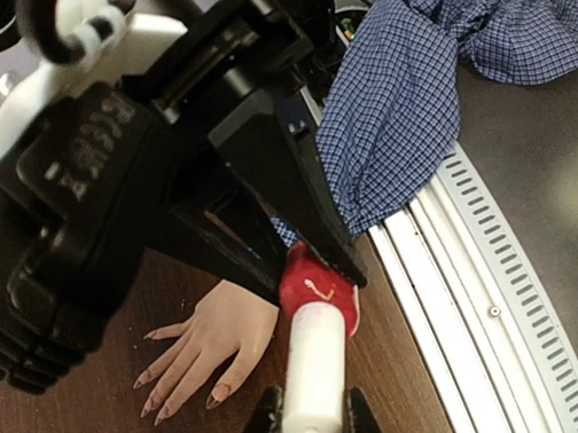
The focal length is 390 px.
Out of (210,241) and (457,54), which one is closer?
(210,241)

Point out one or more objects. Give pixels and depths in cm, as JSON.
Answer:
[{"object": "small red polish bottle", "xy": [319, 291], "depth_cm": 12.1}]

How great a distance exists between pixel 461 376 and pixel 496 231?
0.139 metres

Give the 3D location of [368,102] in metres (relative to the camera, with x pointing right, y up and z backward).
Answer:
(0.083, 0.119, -0.385)

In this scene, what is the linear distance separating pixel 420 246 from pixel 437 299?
0.175 ft

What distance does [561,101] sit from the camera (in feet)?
1.180

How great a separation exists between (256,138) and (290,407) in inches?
2.73

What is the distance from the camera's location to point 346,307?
12.4cm

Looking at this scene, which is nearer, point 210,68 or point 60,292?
point 60,292

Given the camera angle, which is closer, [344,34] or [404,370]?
[404,370]

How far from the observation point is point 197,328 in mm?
338

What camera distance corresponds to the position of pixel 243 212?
0.142 meters

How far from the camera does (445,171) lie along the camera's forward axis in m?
0.368

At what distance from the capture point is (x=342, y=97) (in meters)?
0.382

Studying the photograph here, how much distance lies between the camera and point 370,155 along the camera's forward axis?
373mm

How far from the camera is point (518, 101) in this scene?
375 millimetres

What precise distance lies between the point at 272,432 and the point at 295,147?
7.6 cm

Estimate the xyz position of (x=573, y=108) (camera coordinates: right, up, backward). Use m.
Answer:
(0.330, 0.125, -0.352)
